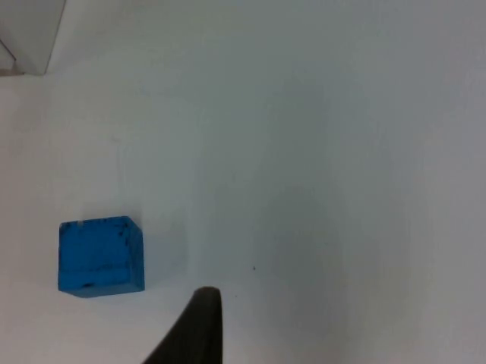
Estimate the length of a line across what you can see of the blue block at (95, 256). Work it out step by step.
True size ≈ 6.5 cm
Opposite edges: (59, 258), (143, 255)
Size in the image = sqrt((143 - 59)^2 + (258 - 255)^2) = 84 px
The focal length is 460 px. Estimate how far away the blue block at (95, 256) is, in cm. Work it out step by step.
Depth = focal length * true size / size in the image = 460 * 6.5 / 84 = 35.6 cm
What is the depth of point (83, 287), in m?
0.323
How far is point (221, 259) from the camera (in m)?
0.380
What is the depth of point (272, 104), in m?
0.431
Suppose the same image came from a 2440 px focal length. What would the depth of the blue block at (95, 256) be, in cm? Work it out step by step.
Depth = focal length * true size / size in the image = 2440 * 6.5 / 84 = 188.8 cm
